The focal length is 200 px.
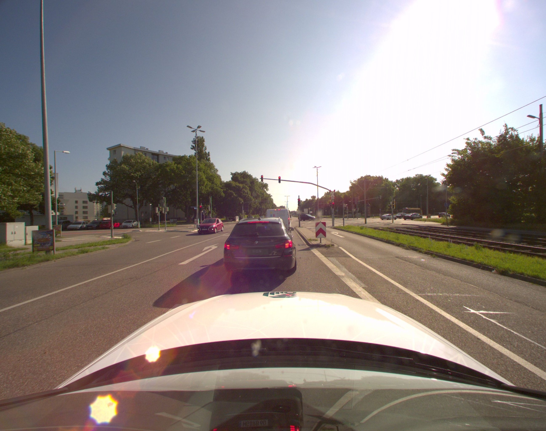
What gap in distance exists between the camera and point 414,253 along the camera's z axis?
8.08m

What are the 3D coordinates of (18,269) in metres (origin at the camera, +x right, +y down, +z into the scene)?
(-8.77, 1.83, 6.92)

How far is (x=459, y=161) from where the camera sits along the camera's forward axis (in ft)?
78.2

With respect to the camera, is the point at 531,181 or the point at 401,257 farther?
the point at 531,181

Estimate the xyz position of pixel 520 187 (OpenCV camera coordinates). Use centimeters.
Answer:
(2544, -273, 2129)

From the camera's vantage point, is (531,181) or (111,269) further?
(531,181)

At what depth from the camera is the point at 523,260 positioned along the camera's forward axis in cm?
619

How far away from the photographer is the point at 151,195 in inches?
1909

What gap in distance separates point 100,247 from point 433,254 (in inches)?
615

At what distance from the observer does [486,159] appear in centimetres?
2156

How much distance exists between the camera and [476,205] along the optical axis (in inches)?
967

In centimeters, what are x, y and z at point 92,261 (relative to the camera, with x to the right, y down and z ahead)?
(-712, 181, 790)

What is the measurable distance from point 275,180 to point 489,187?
24008 millimetres

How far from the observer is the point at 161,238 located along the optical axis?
16095 millimetres

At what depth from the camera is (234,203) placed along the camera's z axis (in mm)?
55997

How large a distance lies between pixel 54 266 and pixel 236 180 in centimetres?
5960

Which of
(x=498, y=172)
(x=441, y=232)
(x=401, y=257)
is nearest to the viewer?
(x=401, y=257)

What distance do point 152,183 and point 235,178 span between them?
895 inches

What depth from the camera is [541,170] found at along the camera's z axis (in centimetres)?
1878

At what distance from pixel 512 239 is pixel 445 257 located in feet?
29.5

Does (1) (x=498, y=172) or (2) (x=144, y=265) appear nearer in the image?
(2) (x=144, y=265)

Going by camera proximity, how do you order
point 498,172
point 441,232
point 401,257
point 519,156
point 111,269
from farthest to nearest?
point 498,172 > point 519,156 > point 441,232 > point 401,257 > point 111,269

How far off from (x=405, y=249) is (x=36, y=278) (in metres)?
12.9
